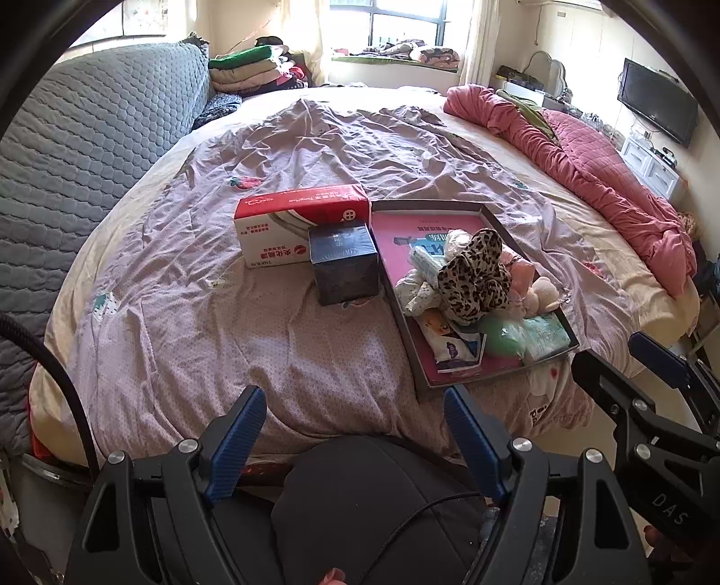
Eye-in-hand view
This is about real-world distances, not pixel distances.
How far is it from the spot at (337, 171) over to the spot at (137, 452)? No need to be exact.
Straight line: 61cm.
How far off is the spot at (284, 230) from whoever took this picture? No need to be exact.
Somewhere near 33cm.
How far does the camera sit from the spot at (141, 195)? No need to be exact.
Looks like 51cm.
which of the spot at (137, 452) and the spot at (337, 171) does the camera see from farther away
The spot at (337, 171) is deeper.
